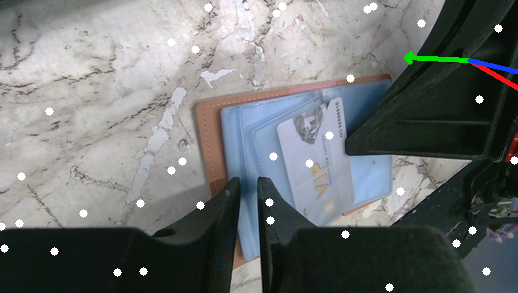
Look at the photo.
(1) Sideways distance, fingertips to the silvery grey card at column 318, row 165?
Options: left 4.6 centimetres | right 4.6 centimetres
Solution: right 4.6 centimetres
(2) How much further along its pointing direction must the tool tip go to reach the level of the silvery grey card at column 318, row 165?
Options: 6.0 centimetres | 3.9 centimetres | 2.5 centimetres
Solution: 2.5 centimetres
